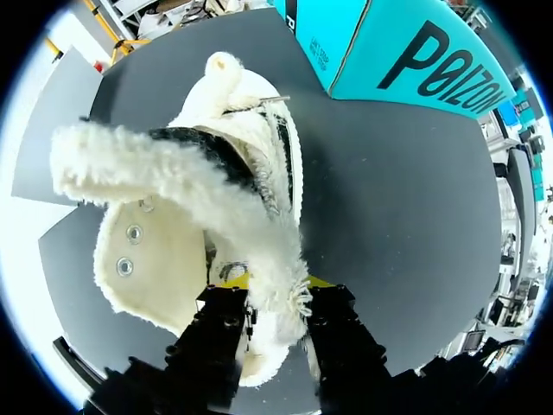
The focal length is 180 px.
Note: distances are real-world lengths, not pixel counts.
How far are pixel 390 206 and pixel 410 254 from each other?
5.9 centimetres

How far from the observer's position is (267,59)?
0.168 m

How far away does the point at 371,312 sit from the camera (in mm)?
144

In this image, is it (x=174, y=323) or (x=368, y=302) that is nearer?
(x=174, y=323)

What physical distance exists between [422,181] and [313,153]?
5.20 inches

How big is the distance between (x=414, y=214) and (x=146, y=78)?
396 millimetres

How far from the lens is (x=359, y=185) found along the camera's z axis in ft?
0.510

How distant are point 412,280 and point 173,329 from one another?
0.220 metres

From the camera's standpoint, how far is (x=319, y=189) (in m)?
0.154

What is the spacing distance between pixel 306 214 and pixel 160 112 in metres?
0.200

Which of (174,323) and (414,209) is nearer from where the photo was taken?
(174,323)

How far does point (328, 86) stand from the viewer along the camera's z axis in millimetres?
151

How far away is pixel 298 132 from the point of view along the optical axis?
15.9 centimetres

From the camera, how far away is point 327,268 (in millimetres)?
148

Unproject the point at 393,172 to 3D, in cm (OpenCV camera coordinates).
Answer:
(11.8, -3.4, 15.7)

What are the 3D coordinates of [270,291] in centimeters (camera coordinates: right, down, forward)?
(-0.4, 3.9, 7.6)

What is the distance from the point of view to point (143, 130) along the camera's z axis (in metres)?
0.159

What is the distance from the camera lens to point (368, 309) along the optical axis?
14.4 cm

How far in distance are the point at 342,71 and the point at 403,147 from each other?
0.106 metres

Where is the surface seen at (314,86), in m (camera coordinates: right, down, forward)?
(0.039, -0.130, 0.165)
